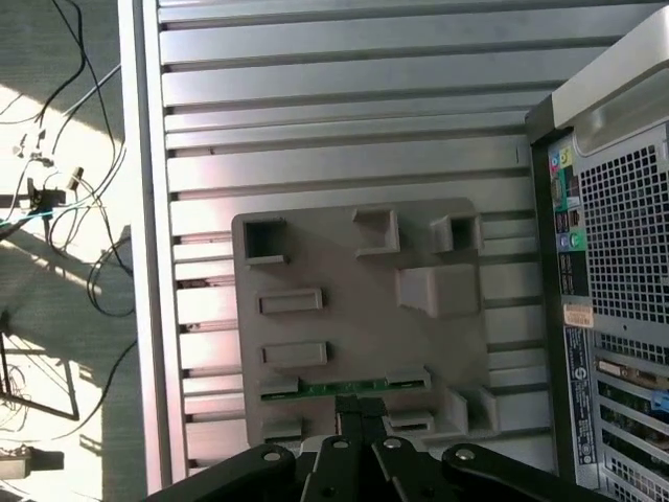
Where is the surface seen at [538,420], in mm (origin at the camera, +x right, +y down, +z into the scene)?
(186, 148, 370)

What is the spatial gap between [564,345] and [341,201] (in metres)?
0.23

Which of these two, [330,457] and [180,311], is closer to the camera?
[330,457]

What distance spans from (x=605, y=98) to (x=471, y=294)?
164mm

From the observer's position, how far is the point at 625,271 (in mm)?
280

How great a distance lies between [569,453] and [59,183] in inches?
53.60

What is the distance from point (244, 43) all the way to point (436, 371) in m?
0.34

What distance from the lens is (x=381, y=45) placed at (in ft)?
1.25

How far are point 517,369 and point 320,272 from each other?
0.653 ft

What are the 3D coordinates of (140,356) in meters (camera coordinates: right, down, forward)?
(-0.171, 0.088, 0.365)

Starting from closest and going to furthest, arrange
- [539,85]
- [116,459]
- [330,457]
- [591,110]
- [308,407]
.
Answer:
[330,457], [591,110], [308,407], [539,85], [116,459]

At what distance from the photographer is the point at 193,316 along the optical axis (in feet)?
1.21

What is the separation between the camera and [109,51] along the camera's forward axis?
1222mm

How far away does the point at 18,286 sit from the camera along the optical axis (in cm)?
118.1

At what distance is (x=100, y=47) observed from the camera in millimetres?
1221

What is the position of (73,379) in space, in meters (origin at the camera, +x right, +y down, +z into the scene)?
(-0.744, 0.350, 1.177)

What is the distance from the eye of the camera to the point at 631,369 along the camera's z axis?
0.31 m

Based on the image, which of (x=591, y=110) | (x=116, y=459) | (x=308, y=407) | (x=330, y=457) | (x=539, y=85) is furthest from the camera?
(x=116, y=459)

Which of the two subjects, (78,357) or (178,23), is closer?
(178,23)

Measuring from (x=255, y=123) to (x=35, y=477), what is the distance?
1332 millimetres

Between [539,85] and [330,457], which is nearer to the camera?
[330,457]

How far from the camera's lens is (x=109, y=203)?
1.20m

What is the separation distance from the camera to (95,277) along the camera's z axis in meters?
1.19
